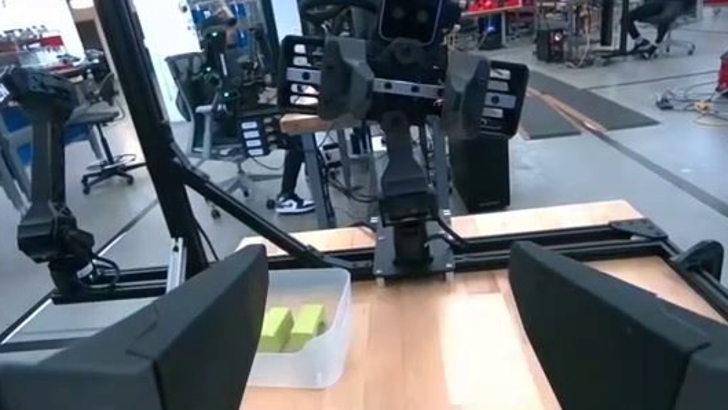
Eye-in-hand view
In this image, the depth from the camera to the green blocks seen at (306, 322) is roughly 587 mm.
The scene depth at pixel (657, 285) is 604 mm.
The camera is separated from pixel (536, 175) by 2990 mm.
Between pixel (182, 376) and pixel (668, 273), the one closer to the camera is pixel (182, 376).
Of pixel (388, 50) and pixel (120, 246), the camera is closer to pixel (388, 50).
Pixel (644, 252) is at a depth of 663 mm.
